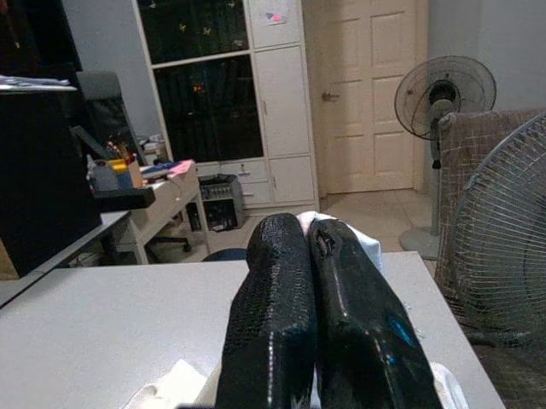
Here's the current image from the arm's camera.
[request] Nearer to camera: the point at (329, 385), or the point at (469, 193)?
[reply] The point at (329, 385)
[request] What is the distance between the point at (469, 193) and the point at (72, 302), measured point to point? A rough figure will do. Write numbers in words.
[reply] Sixty-seven centimetres
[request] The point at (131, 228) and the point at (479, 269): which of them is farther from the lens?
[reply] The point at (131, 228)
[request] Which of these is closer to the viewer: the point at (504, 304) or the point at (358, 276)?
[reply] The point at (358, 276)
